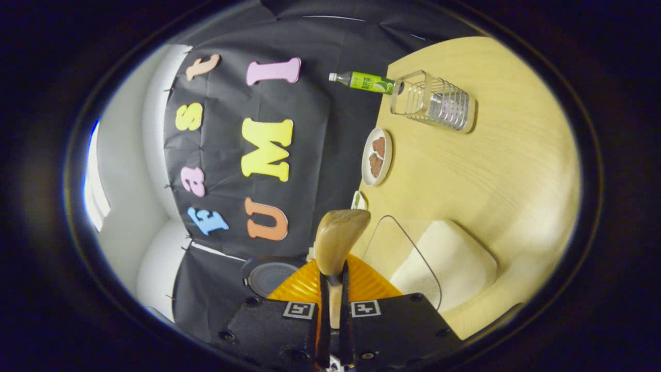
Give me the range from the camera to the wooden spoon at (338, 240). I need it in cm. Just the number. 9.5
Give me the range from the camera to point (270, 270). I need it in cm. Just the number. 42.1
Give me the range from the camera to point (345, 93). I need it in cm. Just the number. 66.0
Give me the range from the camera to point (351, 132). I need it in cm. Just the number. 76.0
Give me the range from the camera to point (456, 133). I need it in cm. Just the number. 20.9
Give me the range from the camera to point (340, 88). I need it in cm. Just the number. 64.4
